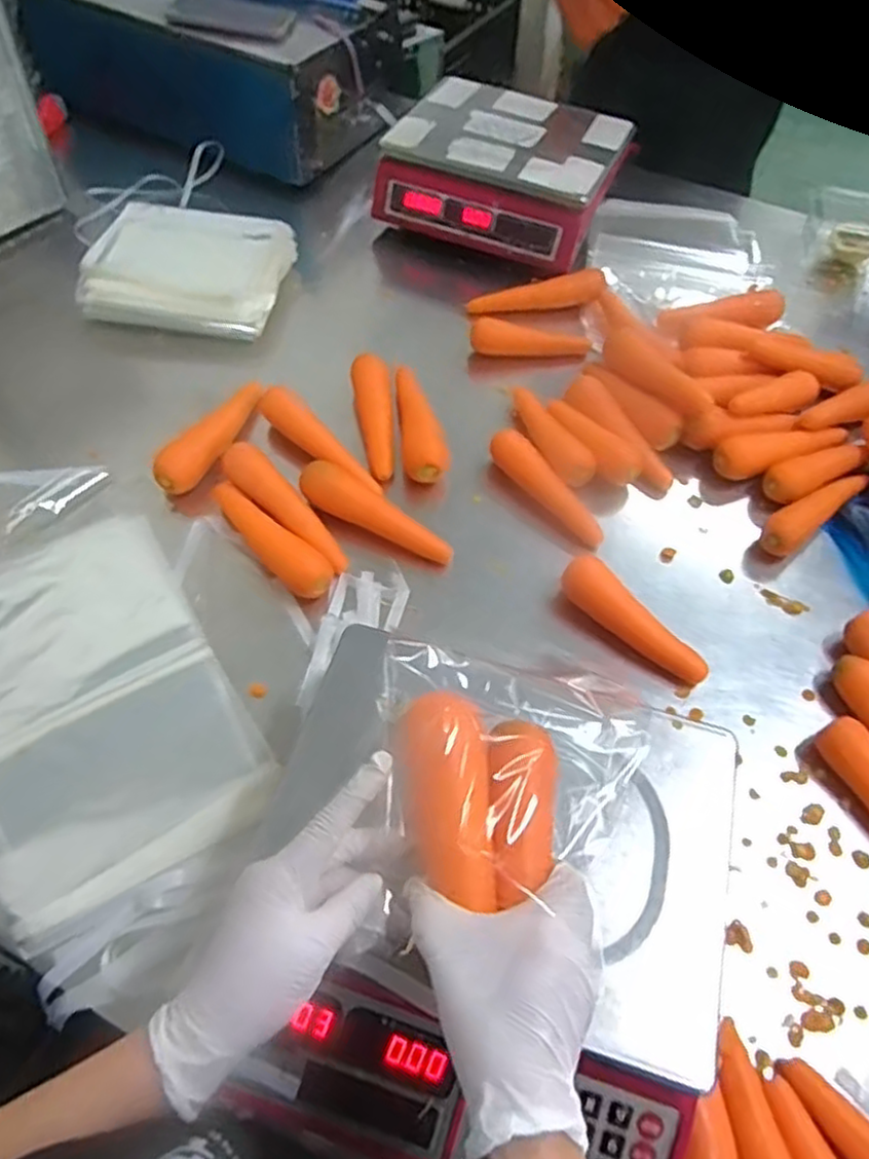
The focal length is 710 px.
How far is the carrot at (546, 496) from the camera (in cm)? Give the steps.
Opposite edges: (495, 435), (595, 550)
Actual size ≈ 15.7 cm
Size in the image = √((595 − 495)² + (550 − 435)²) = 152 px
Distance = focal length × actual size ÷ size in the image = 710 × 15.7 ÷ 152 = 73.3 cm
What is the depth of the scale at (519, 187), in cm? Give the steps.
Opposite edges: (385, 134), (602, 202)
Actual size ≈ 32.3 cm
Size in the image = √((602 − 385)² + (202 − 134)²) = 227 px
Distance = focal length × actual size ÷ size in the image = 710 × 32.3 ÷ 227 = 101.0 cm
